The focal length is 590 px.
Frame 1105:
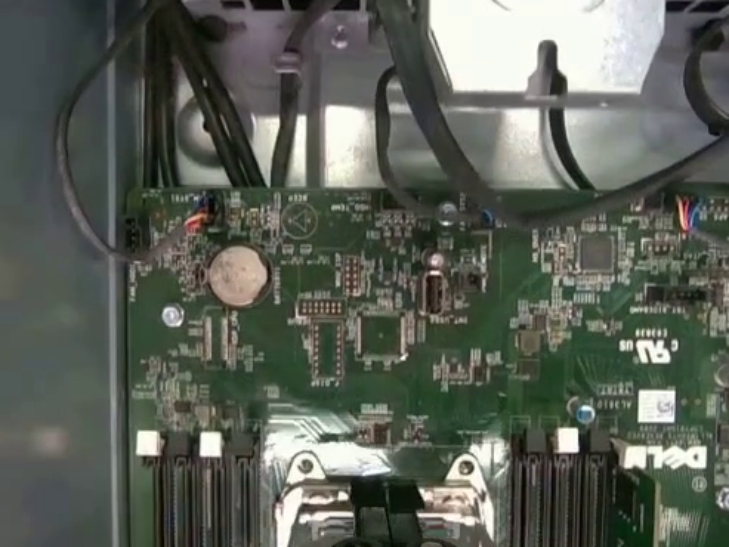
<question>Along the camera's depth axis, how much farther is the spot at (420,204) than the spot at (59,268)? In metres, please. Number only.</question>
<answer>0.039</answer>
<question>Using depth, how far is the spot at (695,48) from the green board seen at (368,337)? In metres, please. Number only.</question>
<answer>0.147</answer>
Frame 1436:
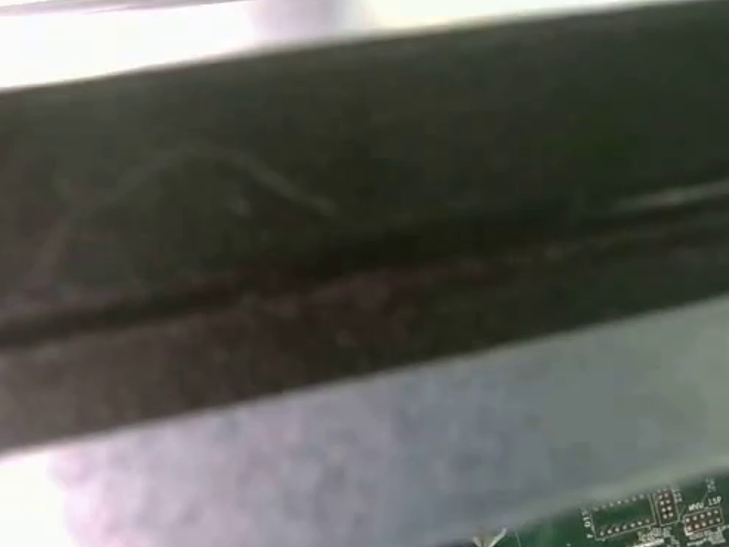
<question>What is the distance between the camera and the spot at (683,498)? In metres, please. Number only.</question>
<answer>0.181</answer>
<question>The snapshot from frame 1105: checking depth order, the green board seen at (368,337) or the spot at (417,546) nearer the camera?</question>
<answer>spot at (417,546)</answer>
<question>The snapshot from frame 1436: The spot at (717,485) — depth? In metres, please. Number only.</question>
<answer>0.183</answer>
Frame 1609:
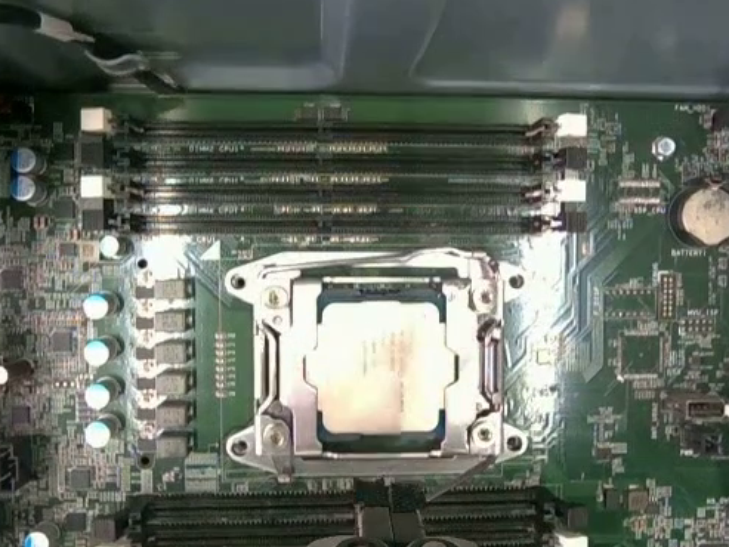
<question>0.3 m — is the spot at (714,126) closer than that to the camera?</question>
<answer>Yes.</answer>
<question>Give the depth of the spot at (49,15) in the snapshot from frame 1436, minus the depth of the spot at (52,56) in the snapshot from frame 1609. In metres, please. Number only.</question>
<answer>0.026</answer>
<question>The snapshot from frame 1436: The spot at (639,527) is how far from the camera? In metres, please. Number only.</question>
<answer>0.177</answer>
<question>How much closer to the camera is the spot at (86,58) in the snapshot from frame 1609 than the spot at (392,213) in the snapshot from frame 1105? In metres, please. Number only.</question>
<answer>0.031</answer>
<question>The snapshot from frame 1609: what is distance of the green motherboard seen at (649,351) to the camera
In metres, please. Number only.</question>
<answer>0.208</answer>
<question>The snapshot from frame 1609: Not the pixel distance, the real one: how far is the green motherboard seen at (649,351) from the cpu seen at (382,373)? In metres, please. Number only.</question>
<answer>0.097</answer>
